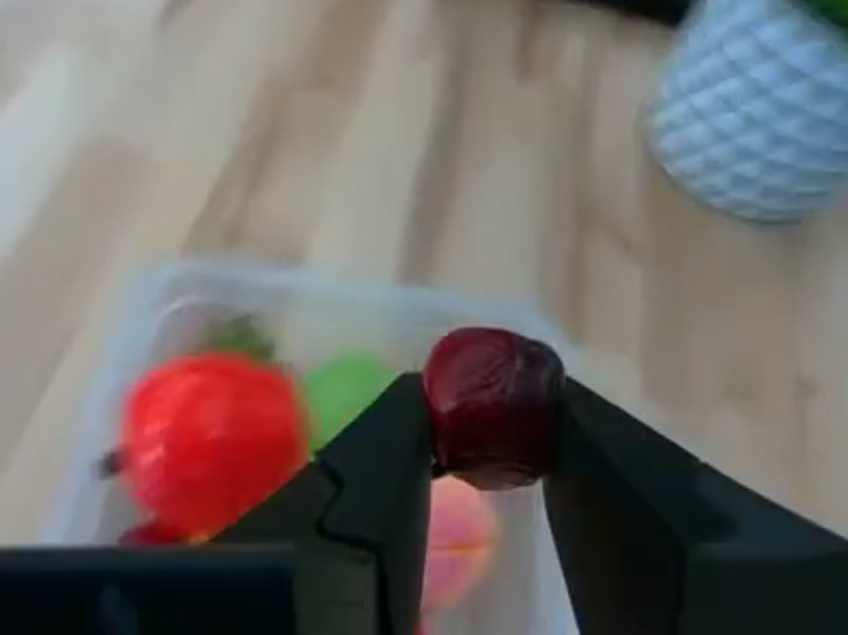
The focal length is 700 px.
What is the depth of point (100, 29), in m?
0.403
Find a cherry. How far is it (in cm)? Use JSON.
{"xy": [491, 371], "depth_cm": 9.7}
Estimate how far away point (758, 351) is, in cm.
37.0
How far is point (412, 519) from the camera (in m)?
0.079
